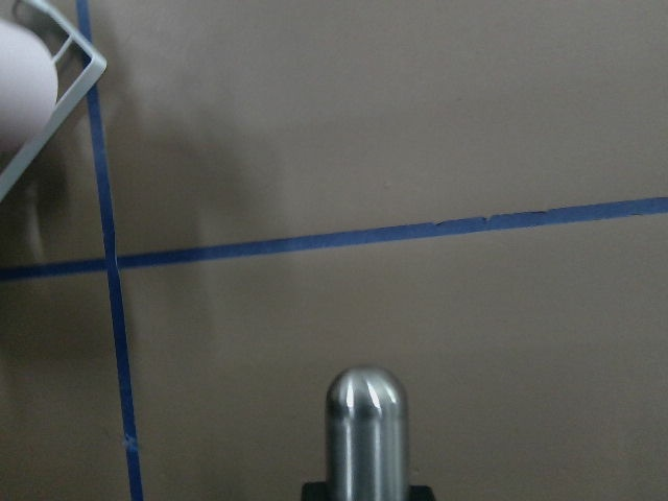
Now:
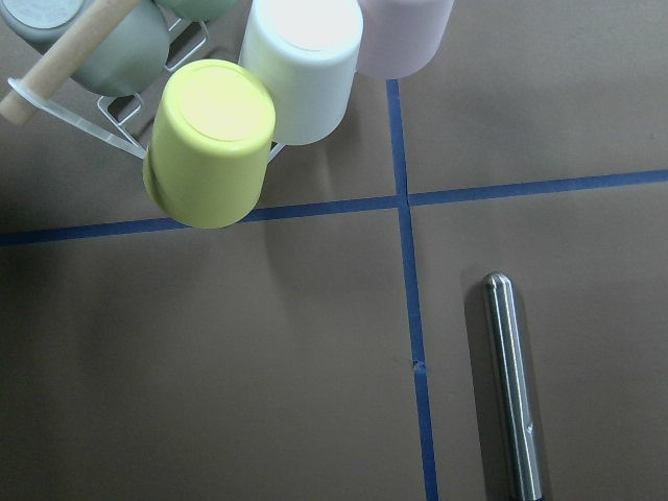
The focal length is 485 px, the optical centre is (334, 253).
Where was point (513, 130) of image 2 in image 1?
[225, 184]
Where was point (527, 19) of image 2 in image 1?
[241, 53]
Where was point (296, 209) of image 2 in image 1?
[10, 272]
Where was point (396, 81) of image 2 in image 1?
[101, 134]
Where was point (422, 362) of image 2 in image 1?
[133, 439]
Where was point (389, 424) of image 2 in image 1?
out of view
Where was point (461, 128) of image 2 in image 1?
[171, 183]
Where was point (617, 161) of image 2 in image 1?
[342, 217]
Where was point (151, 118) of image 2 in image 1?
out of view
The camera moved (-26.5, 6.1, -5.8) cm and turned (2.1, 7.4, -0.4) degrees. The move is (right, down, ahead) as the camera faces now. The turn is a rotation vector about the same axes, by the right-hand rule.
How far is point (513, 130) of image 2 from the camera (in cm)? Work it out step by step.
In image 1: (225, 184)
Lens distortion: small
Without the rotation = (225, 184) rotated by (-2.1, -7.4, 0.4) degrees = (158, 199)
Shift in x = 158 - 513 = -355 px
Pixels from centre = 158 - 334 = -176 px
Depth = (focal length * move right - pixels from centre * move ahead) / shift = (485 * (-26.5) - (-176) * (-5.8)) / (-355) = (-12852.5 - 1020.8) / (-355) = -13873.3 / (-355) = 39.1 cm
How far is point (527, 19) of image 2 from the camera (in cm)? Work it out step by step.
In image 1: (241, 53)
Lens distortion: small
Without the rotation = (241, 53) rotated by (-2.1, -7.4, 0.4) degrees = (177, 66)
Shift in x = 177 - 527 = -350 px
Pixels from centre = 177 - 334 = -157 px
Depth = (focal length * move right - pixels from centre * move ahead) / shift = (485 * (-26.5) - (-157) * (-5.8)) / (-350) = (-12852.5 - 910.6) / (-350) = -13763.1 / (-350) = 39.3 cm
